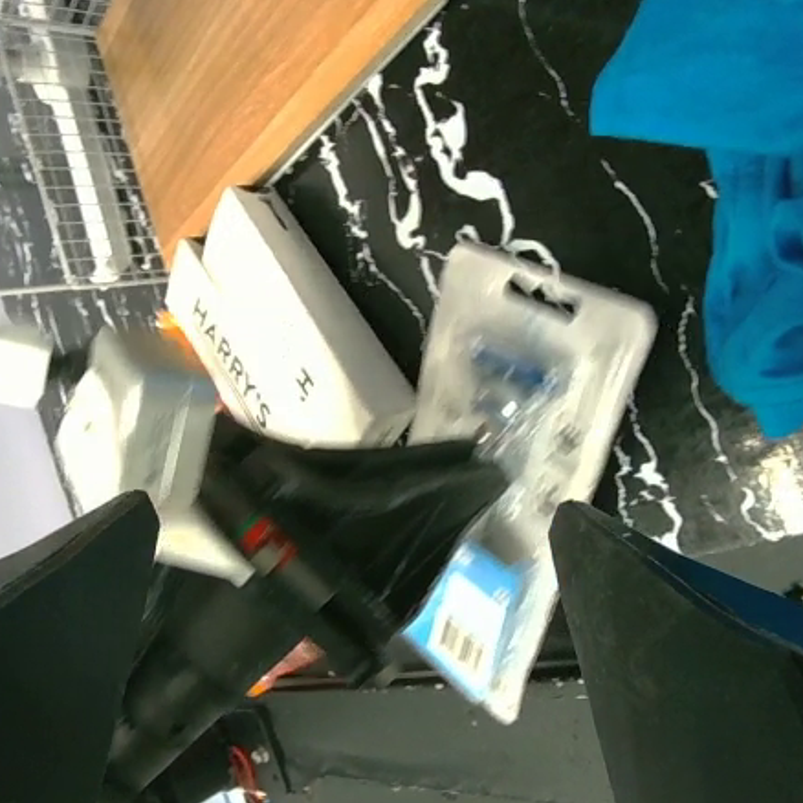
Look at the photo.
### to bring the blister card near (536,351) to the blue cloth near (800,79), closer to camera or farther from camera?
Closer.

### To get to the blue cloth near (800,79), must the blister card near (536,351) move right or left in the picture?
Right.

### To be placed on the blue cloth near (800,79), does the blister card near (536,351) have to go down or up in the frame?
Up.

